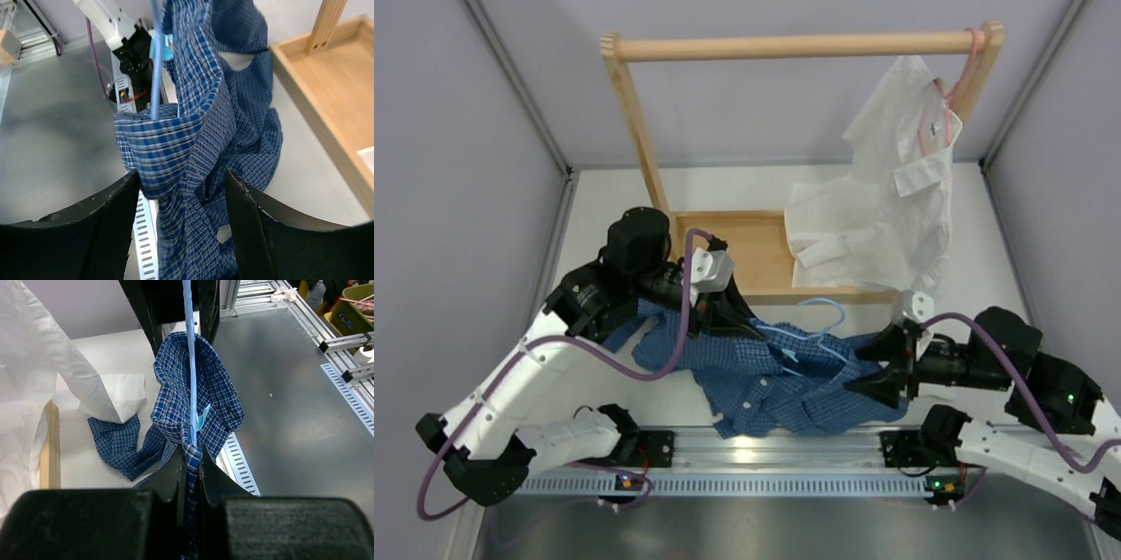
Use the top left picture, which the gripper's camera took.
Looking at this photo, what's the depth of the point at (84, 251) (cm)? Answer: 6.5 cm
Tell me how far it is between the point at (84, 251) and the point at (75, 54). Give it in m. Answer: 0.803 m
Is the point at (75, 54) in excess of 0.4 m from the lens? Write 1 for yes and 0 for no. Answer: 1
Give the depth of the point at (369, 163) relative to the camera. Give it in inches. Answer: 16.1 in
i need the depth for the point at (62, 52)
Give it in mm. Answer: 745 mm
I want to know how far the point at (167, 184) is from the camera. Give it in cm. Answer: 13.8 cm
